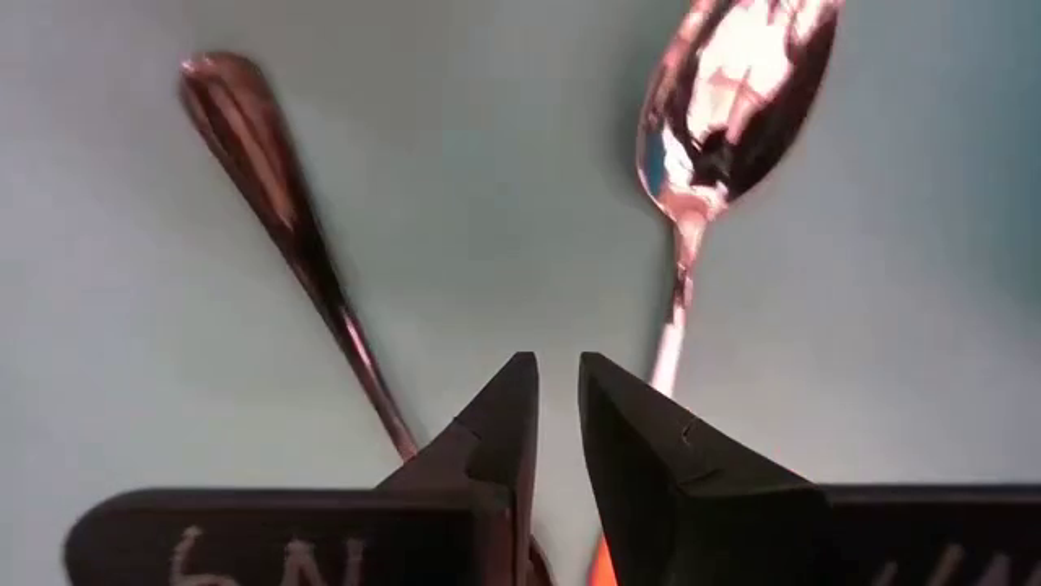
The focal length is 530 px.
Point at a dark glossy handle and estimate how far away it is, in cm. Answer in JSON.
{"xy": [287, 212], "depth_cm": 12.0}
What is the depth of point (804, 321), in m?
0.14
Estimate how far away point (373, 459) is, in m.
0.15
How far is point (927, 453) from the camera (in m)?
0.15
